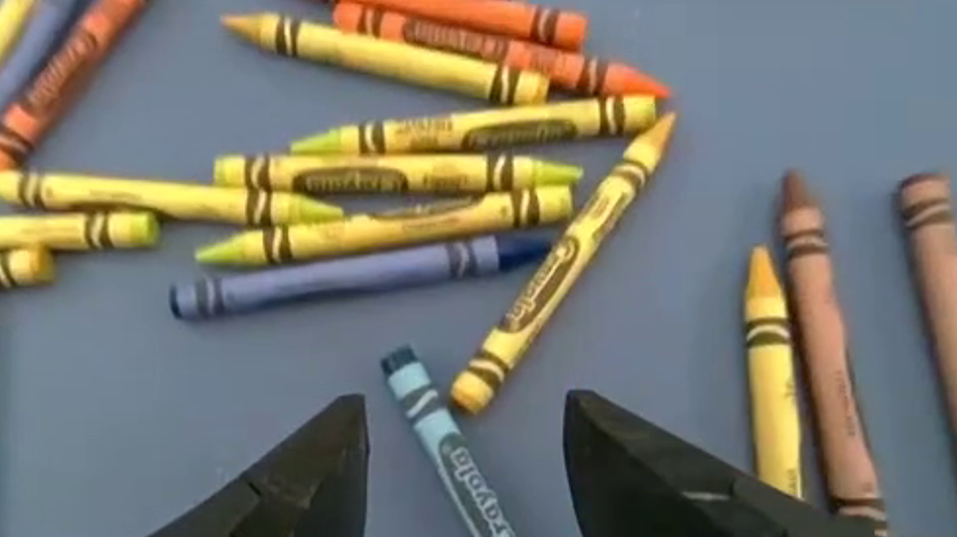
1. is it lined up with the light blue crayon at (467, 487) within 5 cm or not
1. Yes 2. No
1. Yes
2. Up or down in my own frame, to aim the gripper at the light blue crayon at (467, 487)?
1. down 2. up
1. down
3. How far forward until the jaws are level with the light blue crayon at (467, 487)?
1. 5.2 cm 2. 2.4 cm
2. 2.4 cm
